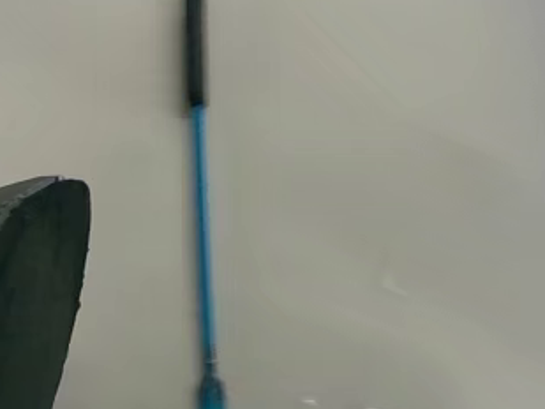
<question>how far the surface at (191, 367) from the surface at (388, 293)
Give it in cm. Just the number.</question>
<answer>4.2</answer>
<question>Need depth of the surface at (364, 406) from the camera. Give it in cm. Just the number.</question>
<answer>13.0</answer>
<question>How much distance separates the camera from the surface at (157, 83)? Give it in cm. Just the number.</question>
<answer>17.2</answer>
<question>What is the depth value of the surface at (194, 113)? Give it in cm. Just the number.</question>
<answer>16.7</answer>
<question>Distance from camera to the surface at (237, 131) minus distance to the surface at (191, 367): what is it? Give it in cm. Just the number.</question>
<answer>2.9</answer>
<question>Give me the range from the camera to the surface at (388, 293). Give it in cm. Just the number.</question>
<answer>13.8</answer>
